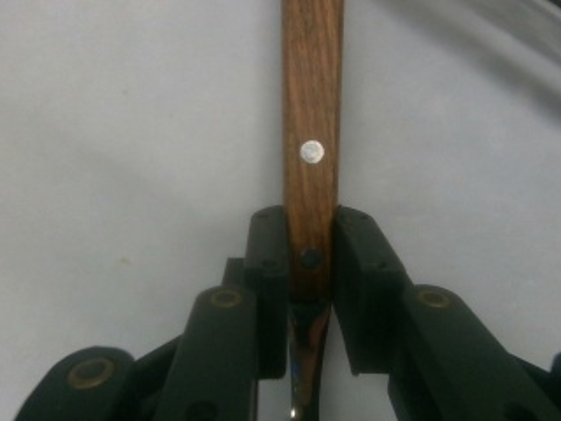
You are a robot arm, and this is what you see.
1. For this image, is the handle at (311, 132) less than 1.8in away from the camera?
no
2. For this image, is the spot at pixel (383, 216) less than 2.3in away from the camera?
no
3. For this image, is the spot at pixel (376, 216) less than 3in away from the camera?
no
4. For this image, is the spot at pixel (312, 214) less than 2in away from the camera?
no
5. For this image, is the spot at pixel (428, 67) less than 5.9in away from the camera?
yes
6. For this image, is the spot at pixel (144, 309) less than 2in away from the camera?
no
